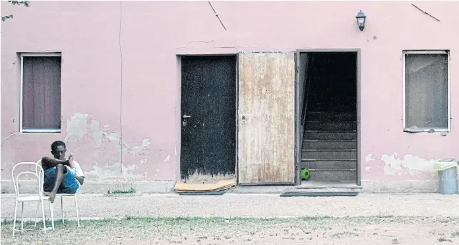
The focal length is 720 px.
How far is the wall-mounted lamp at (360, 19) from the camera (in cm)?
1189.1
